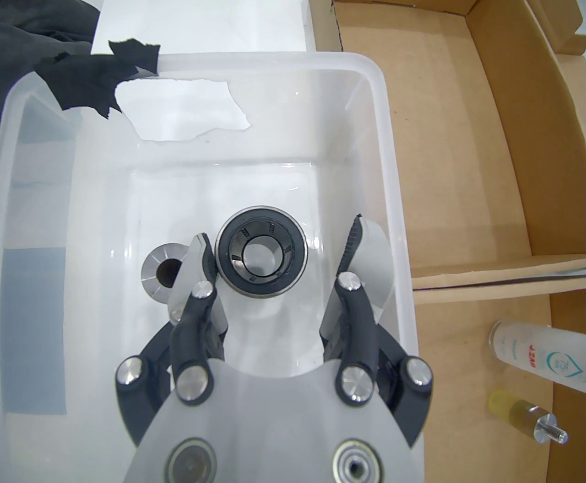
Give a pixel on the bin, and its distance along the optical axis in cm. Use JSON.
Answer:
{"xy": [386, 151], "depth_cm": 10.6}

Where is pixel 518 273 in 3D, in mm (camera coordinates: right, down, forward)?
(152, 27, 132)

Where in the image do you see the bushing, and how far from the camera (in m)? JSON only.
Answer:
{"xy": [160, 274], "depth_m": 0.137}

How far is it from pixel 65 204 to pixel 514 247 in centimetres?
42.2

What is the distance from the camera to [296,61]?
108mm

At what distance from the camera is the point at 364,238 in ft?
0.32

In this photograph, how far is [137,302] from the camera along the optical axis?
178 mm

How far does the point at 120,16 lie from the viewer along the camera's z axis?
0.718 feet

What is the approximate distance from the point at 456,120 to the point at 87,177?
0.36 meters

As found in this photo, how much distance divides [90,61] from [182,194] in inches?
4.25

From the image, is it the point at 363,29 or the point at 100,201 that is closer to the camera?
the point at 100,201

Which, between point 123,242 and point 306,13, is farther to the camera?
point 306,13

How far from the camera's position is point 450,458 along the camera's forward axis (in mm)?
171

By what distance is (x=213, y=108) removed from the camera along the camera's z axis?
15.0 centimetres

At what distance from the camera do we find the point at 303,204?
0.651 feet

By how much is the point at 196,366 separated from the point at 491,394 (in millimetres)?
271

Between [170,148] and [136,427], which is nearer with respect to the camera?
[136,427]

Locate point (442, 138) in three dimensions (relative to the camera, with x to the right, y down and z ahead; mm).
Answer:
(159, -97, 215)

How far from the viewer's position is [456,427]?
17.5 centimetres
